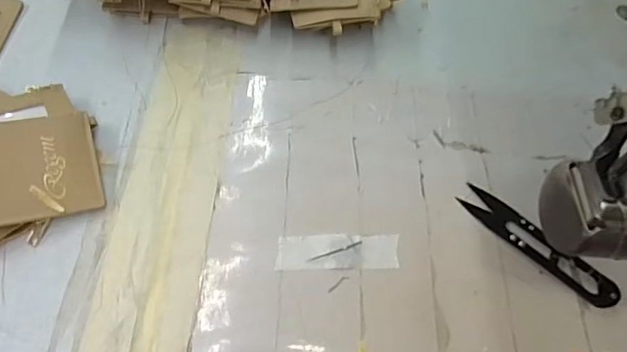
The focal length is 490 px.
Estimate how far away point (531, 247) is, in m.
0.349
